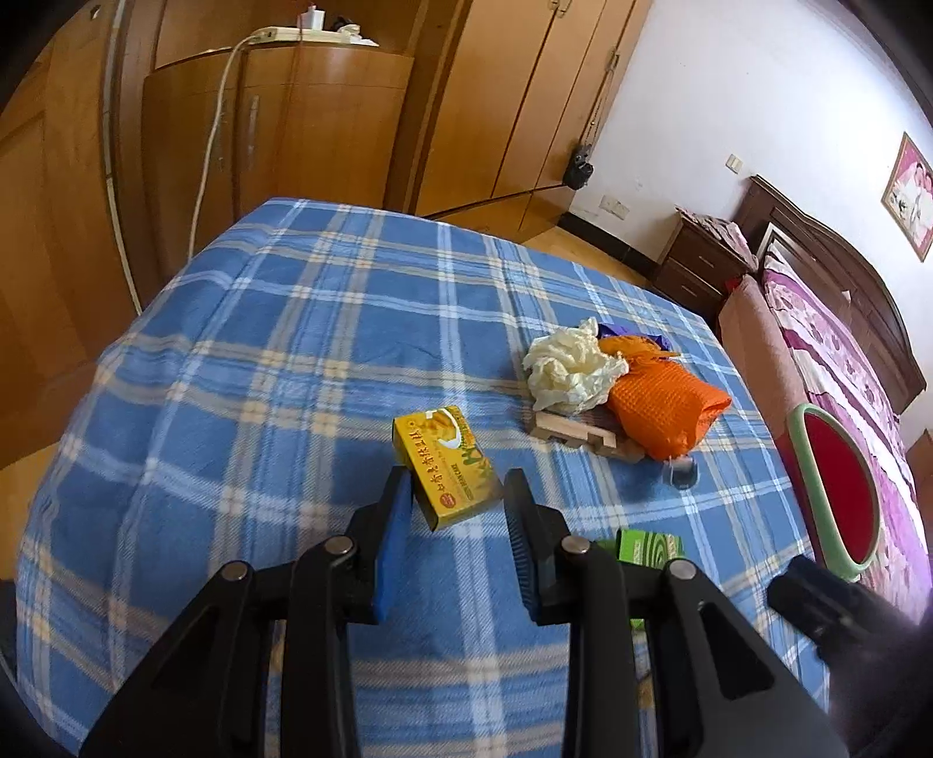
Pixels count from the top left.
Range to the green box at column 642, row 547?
14.7 centimeters
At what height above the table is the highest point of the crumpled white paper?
4.5 centimeters
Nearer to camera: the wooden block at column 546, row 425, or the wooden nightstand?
the wooden block
